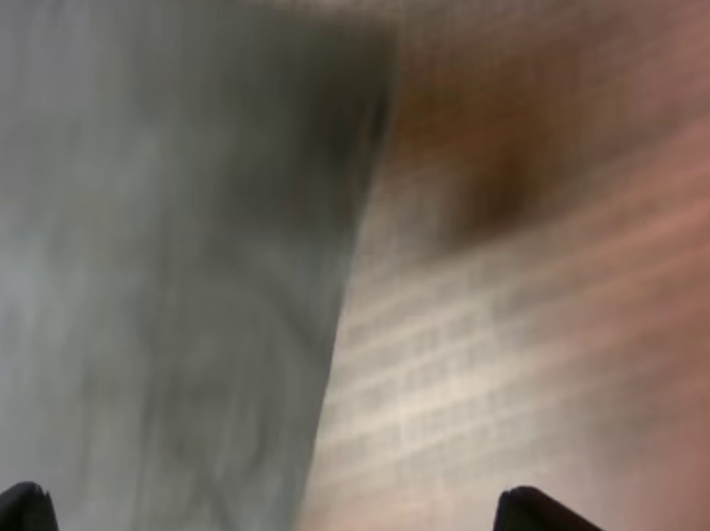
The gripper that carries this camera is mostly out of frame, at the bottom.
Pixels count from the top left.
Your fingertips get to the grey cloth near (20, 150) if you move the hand 6 centimetres to the left, 4 centimetres up and 7 centimetres forward.
